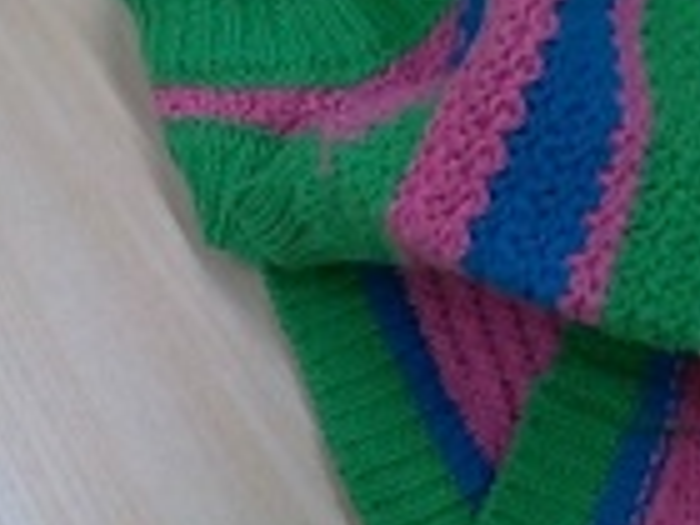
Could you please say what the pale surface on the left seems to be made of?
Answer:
It seems to be made of light wood or a wood-look material.
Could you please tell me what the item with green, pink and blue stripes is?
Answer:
A knitted garment
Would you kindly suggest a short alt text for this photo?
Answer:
A colourful striped knit lies folded on a pale surface.
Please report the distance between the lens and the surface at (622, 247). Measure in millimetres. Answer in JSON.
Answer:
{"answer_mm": 152}
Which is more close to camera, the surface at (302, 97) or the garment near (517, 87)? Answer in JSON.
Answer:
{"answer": "garment near (517, 87)"}
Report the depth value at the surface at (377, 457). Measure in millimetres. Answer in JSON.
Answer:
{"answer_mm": 188}
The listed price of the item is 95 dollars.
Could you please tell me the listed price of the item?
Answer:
The listed price is 95 dollars.
